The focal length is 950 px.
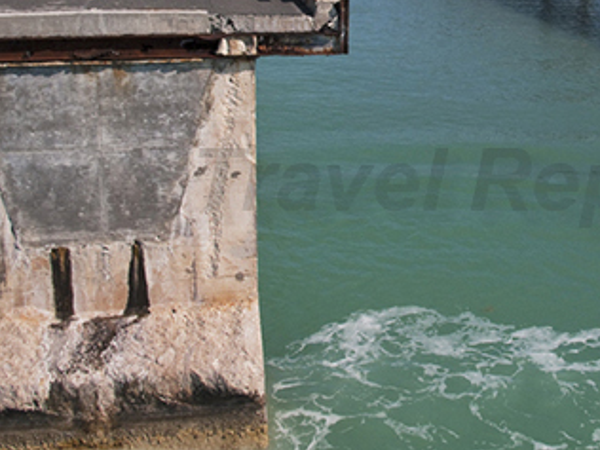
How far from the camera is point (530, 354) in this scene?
11.3 meters

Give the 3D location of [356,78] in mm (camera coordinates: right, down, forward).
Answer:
(1543, -4029, 26040)

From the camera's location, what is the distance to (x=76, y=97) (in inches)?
369

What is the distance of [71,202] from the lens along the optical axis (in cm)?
960

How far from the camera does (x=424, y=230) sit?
14.8 m

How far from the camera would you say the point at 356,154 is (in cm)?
1869

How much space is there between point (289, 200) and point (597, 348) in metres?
6.49

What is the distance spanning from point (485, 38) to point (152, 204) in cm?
2579

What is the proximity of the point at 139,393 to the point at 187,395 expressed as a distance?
1.51ft

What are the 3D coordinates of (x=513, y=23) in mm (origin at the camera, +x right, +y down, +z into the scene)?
(8625, -8134, 37670)

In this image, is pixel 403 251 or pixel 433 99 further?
pixel 433 99

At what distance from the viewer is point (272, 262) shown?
13.8m

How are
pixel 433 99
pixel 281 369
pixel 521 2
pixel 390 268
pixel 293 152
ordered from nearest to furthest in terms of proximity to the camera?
pixel 281 369 < pixel 390 268 < pixel 293 152 < pixel 433 99 < pixel 521 2

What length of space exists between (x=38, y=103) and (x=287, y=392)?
4082 mm

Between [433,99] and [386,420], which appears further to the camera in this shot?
[433,99]

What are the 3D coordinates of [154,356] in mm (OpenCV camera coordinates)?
(-1435, 1297, 9662)

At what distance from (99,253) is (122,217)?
1.43 feet

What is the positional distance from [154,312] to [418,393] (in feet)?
9.94

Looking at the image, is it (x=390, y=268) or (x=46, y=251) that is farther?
(x=390, y=268)

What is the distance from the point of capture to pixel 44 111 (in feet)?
30.6

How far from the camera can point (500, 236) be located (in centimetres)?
1454

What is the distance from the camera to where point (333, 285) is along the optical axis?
1310 centimetres

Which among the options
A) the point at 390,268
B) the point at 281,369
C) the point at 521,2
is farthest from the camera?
the point at 521,2
